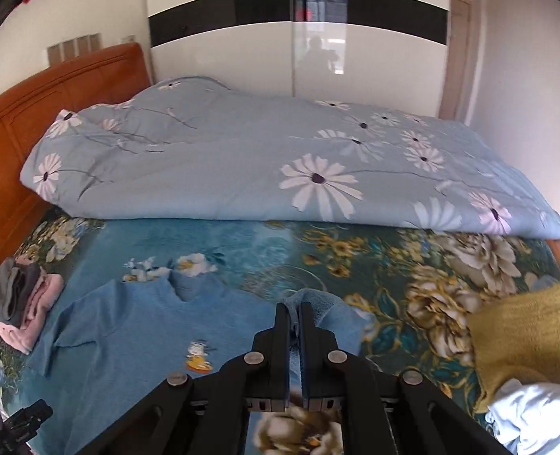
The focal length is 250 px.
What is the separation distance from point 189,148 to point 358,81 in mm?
1249

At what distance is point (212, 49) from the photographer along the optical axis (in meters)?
1.304

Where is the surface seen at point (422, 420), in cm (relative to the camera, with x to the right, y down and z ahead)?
(3.8, 5.1, 4.2)

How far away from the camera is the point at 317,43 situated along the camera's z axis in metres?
1.213

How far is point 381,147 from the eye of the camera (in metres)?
0.617

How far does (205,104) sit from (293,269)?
3.156ft

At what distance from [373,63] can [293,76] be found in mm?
530

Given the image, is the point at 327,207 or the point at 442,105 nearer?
the point at 327,207

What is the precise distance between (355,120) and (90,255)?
92.5 centimetres

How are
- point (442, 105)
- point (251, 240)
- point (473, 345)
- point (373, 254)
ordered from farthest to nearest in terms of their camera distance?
point (442, 105), point (251, 240), point (373, 254), point (473, 345)

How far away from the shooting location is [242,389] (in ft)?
0.196

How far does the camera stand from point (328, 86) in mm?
1394

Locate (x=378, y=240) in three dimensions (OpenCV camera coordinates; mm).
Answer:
(188, 23, 441)

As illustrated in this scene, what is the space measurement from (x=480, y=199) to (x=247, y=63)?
1551mm

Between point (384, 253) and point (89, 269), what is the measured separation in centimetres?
63.1

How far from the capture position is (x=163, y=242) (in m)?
0.475

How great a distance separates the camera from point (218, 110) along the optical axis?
0.945 metres

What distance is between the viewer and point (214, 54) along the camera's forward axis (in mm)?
1331

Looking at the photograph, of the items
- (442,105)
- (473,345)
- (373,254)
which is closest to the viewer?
(473,345)

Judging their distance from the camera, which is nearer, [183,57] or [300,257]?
[300,257]

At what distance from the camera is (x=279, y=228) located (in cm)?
47.9

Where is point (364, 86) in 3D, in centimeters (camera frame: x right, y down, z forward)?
(53.6, -93.8, 134.1)

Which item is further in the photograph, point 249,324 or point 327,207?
point 327,207
